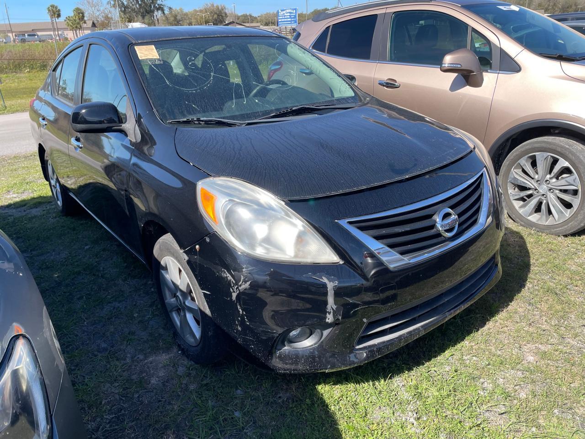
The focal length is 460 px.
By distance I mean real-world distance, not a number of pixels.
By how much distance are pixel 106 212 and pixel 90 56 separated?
1.22m

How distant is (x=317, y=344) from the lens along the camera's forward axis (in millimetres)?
1969

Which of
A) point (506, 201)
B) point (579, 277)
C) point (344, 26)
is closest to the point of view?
point (579, 277)

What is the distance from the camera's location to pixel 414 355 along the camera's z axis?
249 cm

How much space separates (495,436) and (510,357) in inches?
22.0

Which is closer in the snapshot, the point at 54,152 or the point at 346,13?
the point at 54,152

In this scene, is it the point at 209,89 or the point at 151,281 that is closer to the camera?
the point at 209,89

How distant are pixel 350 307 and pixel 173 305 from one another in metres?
1.16

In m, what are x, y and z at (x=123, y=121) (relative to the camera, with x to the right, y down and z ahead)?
(-1.01, -0.58, 2.74)

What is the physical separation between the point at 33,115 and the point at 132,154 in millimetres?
2761

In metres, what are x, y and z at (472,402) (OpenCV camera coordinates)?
(0.85, 0.87, 2.18)

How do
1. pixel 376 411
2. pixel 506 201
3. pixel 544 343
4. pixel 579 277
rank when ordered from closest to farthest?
pixel 376 411 < pixel 544 343 < pixel 579 277 < pixel 506 201

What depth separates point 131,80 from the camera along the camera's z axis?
9.00ft

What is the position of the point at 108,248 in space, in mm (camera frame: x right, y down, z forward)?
(-1598, 252, 3984)

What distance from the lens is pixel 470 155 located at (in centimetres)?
251

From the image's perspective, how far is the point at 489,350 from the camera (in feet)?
8.21

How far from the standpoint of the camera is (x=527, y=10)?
14.7 feet

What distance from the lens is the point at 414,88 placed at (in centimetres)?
439

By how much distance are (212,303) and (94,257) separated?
2208 millimetres

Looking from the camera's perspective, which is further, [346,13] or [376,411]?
[346,13]

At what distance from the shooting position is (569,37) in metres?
4.25

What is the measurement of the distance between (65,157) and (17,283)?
260 cm

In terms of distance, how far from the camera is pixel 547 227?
12.3 feet
